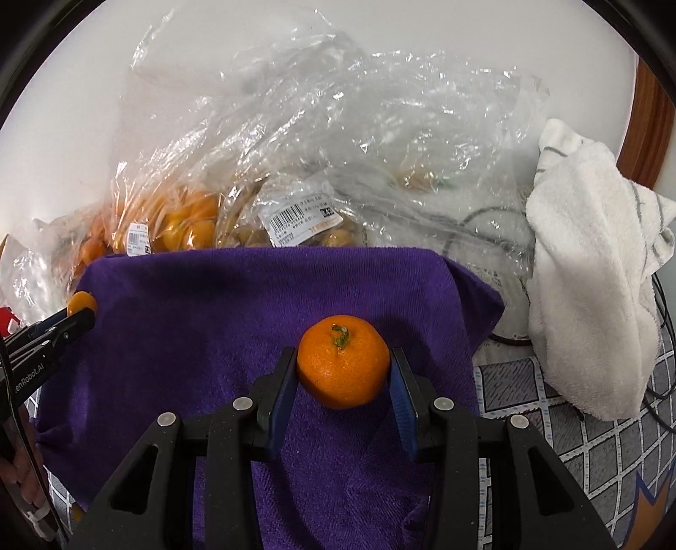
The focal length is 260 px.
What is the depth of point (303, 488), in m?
0.10
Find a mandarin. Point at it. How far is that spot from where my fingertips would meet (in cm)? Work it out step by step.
Where the fingertips would meet: pixel (344, 360), depth: about 12.9 cm
Mandarin: pixel (342, 358), depth: about 10.0 cm
Forward = object depth - fingertip depth = 10.0 - 12.9 = -2.9 cm
Right of the fingertips: about -0.1 cm
Down from the fingertips: about -0.9 cm
Straight-line distance = sqrt(forward^2 + right^2 + down^2) = sqrt((-2.9)^2 + (-0.1)^2 + (-0.9)^2) = 3.0 cm
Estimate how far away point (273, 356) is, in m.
0.15
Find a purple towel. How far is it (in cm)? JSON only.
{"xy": [211, 320], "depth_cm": 16.4}
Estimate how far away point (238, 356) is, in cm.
14.9
